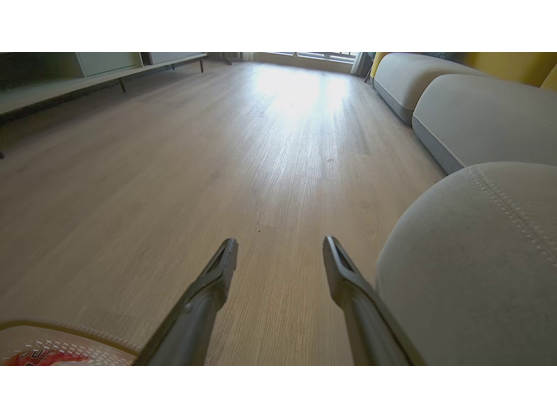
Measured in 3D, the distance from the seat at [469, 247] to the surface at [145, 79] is 245.3 centimetres.
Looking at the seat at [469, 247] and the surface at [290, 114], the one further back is the surface at [290, 114].
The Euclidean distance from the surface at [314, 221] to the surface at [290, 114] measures 100.6 centimetres.
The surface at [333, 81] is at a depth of 238.2 centimetres.
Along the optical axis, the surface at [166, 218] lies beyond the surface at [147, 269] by 12.7 centimetres.
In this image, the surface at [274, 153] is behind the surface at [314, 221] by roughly 32.2 centimetres.
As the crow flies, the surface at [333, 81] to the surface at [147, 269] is 262.0 centimetres.
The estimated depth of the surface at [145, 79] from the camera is 186.6 centimetres.
